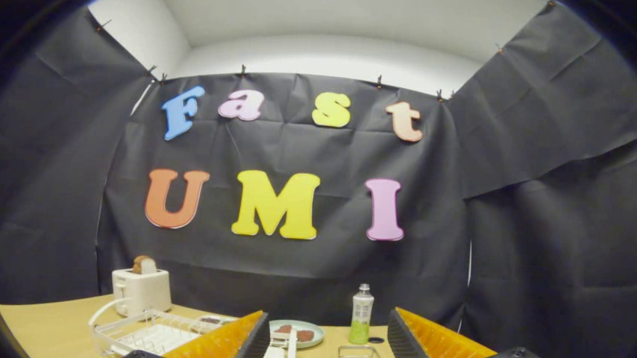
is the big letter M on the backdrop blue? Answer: No, the M is yellow.
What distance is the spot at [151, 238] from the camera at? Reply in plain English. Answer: The photo places the spot at [151, 238] at a depth of 0.794 meters.
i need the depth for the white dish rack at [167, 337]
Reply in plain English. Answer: The depth of the white dish rack at [167, 337] is 0.358 meters.
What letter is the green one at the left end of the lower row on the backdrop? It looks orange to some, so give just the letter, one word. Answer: U
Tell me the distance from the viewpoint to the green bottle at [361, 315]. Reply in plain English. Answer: In this image, the depth of the green bottle at [361, 315] is roughly 0.524 meters.
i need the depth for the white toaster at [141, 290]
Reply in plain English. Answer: The distance from the camera to the white toaster at [141, 290] comes out to 0.455 meters.
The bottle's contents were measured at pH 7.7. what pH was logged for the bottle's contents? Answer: The bottle's contents were logged at pH 7.7.
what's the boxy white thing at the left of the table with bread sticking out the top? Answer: It's a toaster.
